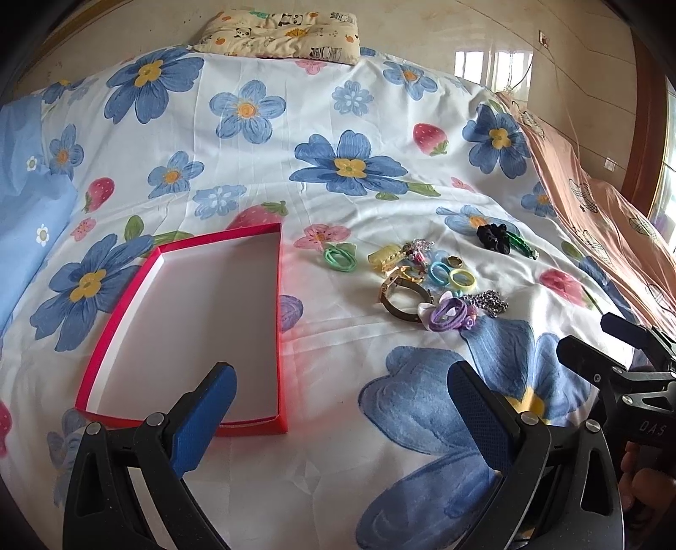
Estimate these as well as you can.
[request] please estimate depth for the spot at x=275, y=214
Answer in inches. Return JSON.
[reply] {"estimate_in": 16.7}
[request] Which is closer to the camera if you compare the spot at x=436, y=437 and the spot at x=325, y=341? Return JSON.
[reply] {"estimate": "spot at x=436, y=437"}
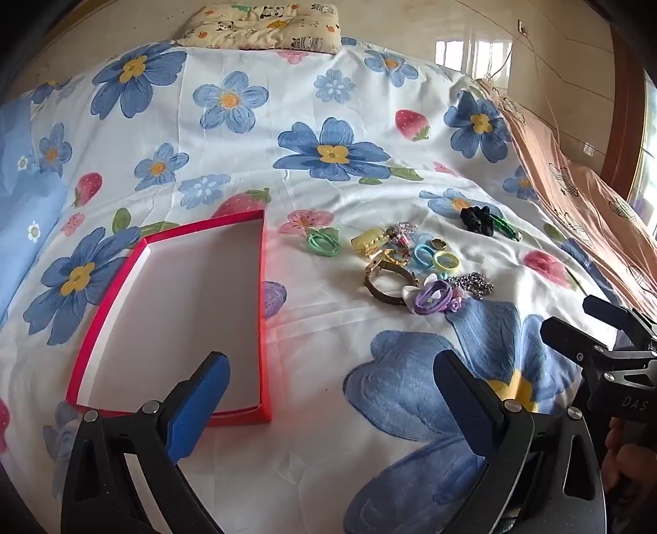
[request] please estimate depth for the spot at x=238, y=367
Answer in inches. Return JSON.
[reply] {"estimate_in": 7.5}
[request] Which is closer to the camera if you compare the spot at x=518, y=392 and the spot at x=340, y=107? Return JSON.
[reply] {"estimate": "spot at x=518, y=392"}
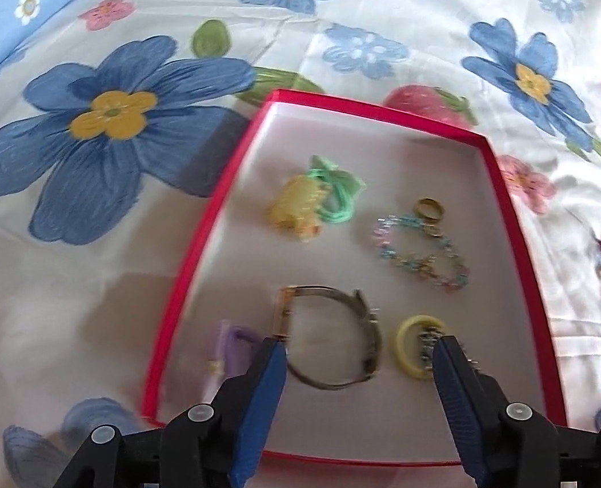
[request] please estimate depth for the spot at x=268, y=139
Answer in inches. Return JSON.
[reply] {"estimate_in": 11.6}
[request] Which is closer to the camera if you compare the spot at x=419, y=78 and the spot at x=577, y=390? Return JSON.
[reply] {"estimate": "spot at x=577, y=390"}
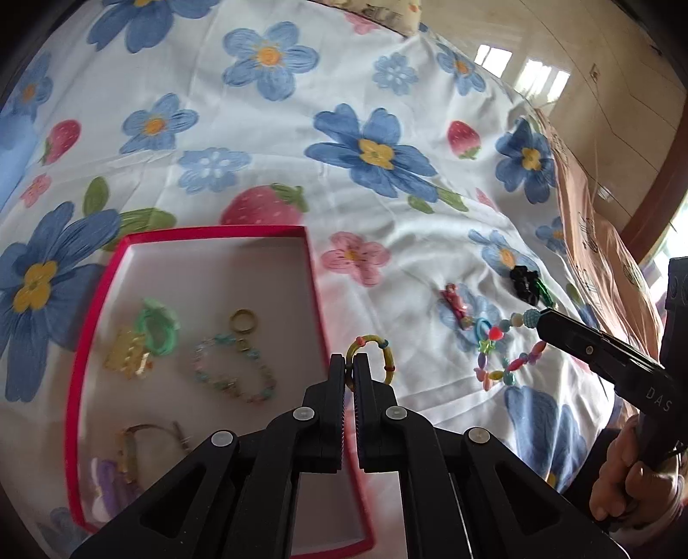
[request] please estimate depth for the spot at x=422, y=341
Answer in inches. Return JSON.
[reply] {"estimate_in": 9.9}
[request] Which is closer to the camera if you compare the spot at x=366, y=131 and the spot at x=179, y=456? Return JSON.
[reply] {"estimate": "spot at x=179, y=456"}
